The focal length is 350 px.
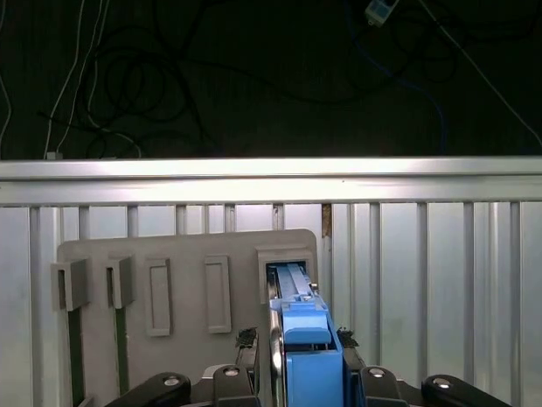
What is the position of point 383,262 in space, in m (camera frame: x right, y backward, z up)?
(0.093, -0.287, -0.049)

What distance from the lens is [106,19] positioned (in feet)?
3.631

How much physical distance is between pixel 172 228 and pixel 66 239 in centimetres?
8.8

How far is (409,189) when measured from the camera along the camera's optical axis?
0.288 m

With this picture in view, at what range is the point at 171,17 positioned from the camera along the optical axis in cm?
110.2

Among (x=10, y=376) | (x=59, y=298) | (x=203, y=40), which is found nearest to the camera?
(x=59, y=298)

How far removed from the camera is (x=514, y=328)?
0.291m

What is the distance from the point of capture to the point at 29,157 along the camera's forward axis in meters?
1.106

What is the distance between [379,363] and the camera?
0.287m

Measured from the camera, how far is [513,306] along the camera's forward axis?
0.953ft

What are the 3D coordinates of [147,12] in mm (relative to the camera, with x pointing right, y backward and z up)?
(-397, -1103, 612)

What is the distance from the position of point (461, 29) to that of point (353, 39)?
14.09 inches

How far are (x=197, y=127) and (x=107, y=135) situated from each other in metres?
0.293

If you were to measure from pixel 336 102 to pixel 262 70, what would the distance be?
0.258 metres

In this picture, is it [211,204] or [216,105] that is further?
[216,105]

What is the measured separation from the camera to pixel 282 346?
130mm

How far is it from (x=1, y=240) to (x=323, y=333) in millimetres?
282

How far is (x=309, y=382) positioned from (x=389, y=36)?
1.224 m

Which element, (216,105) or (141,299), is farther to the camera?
(216,105)

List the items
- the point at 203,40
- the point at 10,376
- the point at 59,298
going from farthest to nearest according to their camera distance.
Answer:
the point at 203,40, the point at 10,376, the point at 59,298

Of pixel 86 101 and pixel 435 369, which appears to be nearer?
pixel 435 369

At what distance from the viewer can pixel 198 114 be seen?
110.8 centimetres

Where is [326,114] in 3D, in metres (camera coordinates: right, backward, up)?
(0.179, -1.120, 0.287)
